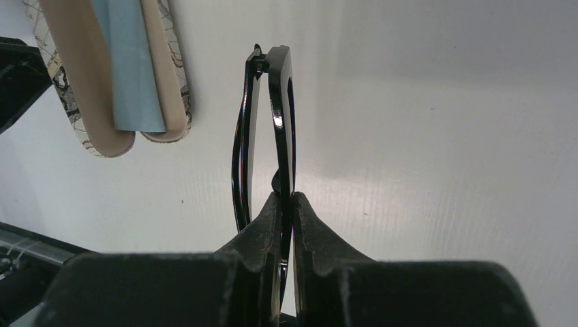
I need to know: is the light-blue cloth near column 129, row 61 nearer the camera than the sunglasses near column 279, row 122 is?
No.
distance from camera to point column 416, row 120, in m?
0.202 m.
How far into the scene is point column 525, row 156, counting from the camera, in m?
0.186 m.
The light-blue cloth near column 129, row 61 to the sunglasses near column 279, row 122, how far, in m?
0.179 m.
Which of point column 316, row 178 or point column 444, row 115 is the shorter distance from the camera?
Point column 444, row 115.
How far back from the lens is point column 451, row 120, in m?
0.194 m.
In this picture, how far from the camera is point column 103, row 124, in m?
0.238 m.
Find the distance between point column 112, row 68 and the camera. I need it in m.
0.233 m.
